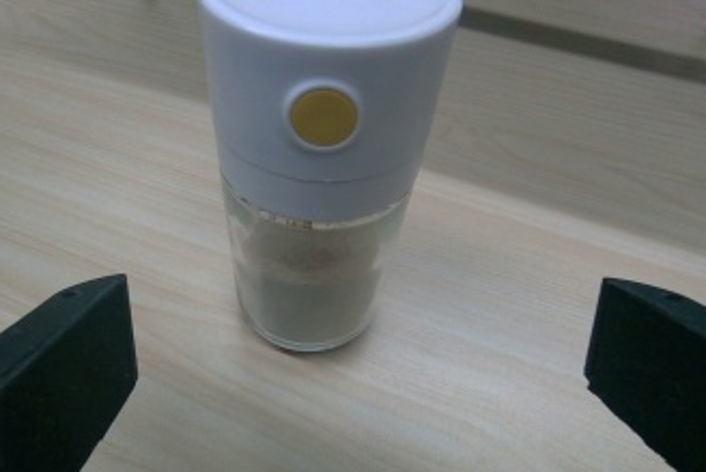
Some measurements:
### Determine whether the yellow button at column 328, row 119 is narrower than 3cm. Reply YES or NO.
YES

